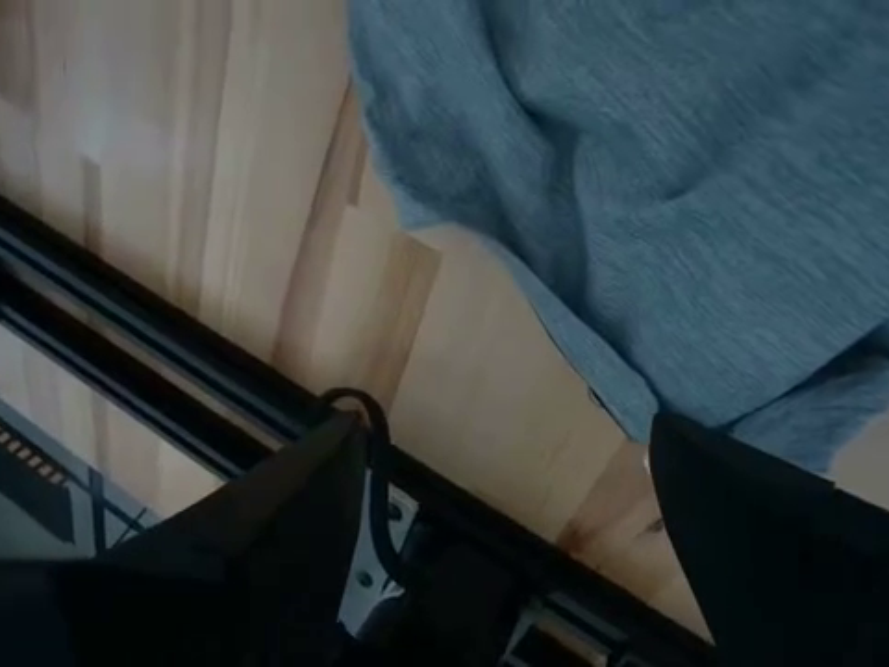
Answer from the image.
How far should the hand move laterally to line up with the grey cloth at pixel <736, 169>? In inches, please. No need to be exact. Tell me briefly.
About 3 inches right.
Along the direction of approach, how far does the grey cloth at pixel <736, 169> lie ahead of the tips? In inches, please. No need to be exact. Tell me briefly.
About 3 inches.
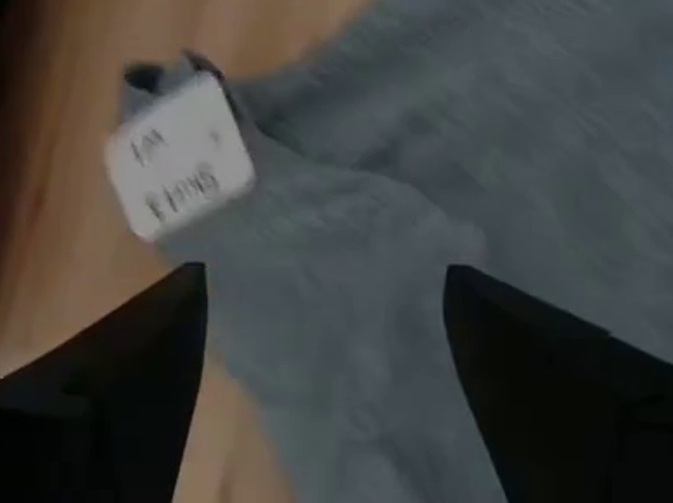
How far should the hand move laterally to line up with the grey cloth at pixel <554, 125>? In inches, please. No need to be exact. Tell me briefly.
About 3 inches right.
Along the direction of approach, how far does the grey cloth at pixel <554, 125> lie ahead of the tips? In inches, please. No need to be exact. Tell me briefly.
About 3 inches.
